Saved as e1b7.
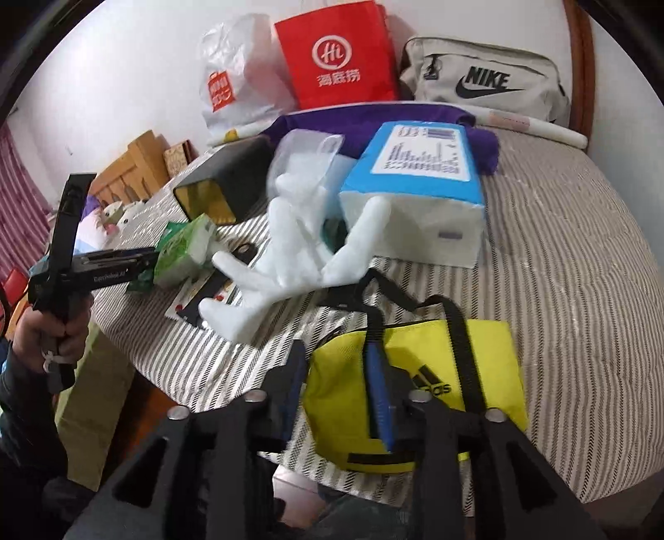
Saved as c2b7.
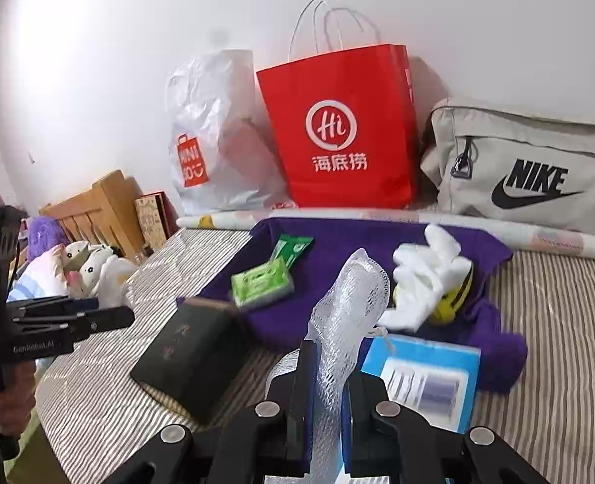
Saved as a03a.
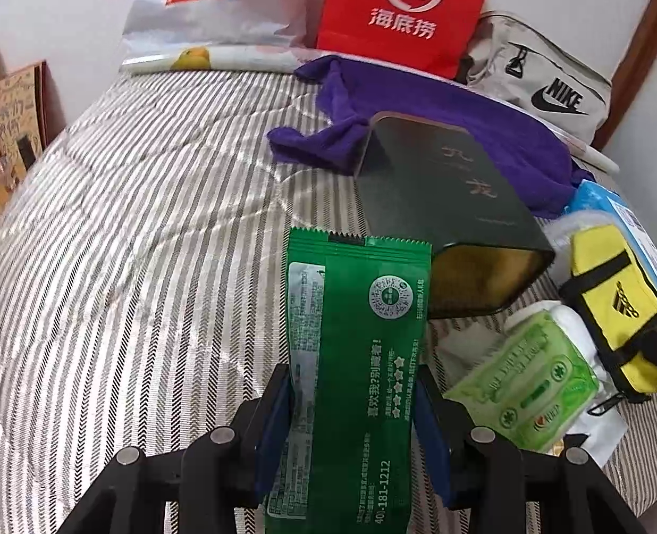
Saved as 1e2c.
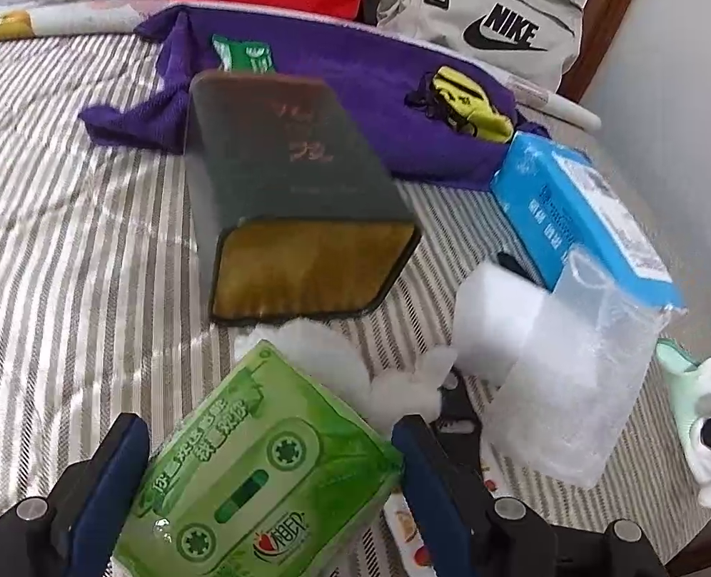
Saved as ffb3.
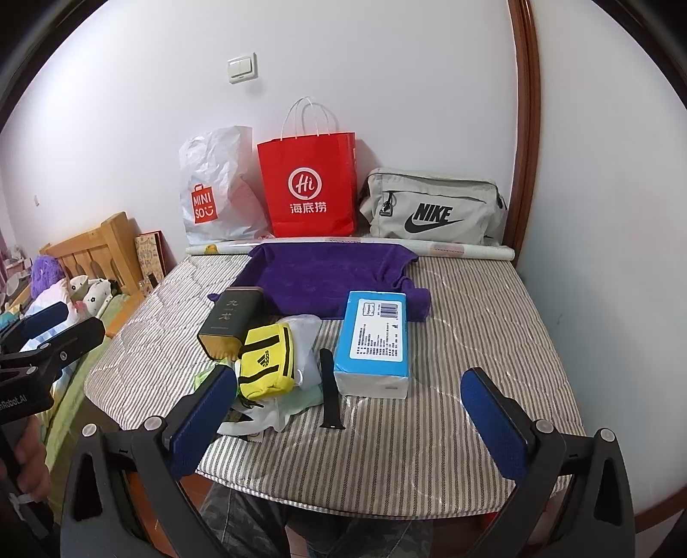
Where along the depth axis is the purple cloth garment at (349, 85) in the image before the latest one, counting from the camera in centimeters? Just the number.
37
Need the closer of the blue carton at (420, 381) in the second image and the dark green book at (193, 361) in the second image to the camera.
blue carton
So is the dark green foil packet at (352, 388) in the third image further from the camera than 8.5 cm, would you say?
Yes.
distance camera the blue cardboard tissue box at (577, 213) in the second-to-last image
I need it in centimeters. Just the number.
25
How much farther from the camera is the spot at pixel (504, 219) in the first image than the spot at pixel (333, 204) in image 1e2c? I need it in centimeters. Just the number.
3
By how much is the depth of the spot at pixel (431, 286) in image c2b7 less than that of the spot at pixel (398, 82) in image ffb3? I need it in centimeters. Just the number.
27
